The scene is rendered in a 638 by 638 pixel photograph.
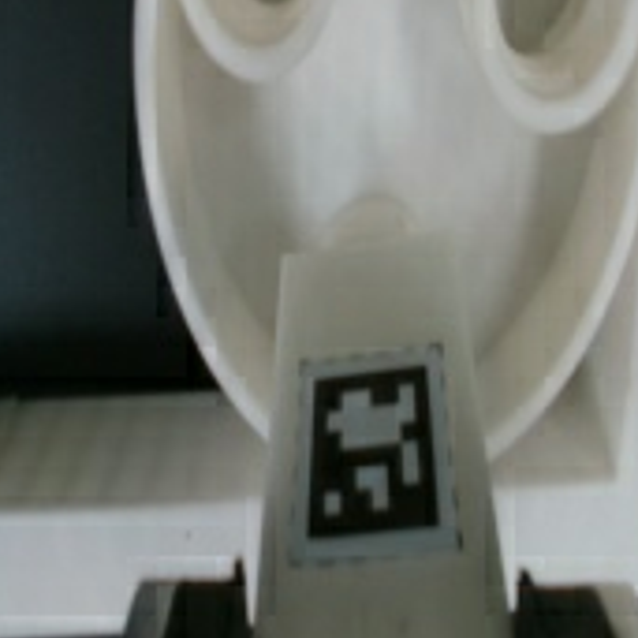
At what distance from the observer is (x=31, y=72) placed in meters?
0.14

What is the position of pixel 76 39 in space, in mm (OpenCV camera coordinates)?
(-57, -37, 142)

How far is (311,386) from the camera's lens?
87 mm

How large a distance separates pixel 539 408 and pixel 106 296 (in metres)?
0.11

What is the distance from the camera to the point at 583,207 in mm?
132

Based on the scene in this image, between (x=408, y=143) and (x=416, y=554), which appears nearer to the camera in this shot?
(x=416, y=554)

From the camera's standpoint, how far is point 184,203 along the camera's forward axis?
0.419ft

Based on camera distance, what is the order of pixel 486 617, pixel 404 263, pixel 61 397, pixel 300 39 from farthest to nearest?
pixel 61 397
pixel 300 39
pixel 404 263
pixel 486 617

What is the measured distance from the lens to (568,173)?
0.14 meters

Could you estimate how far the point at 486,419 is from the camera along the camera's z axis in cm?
13.4

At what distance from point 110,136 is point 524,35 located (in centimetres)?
9.9

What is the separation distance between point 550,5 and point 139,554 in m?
0.12

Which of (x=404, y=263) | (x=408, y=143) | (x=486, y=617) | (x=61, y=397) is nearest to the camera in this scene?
(x=486, y=617)

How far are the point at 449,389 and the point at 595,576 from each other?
0.08 m

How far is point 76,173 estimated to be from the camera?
0.15 meters

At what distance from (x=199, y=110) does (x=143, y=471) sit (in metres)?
0.05

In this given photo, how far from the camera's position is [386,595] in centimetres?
7.0

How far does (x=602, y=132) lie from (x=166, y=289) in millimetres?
108

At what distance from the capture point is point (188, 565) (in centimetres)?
14.0

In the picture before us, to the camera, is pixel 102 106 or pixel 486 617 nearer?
pixel 486 617

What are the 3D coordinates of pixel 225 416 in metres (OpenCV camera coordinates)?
(-0.024, 0.014, 0.155)

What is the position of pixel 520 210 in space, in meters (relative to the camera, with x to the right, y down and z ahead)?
(0.048, -0.015, 0.140)
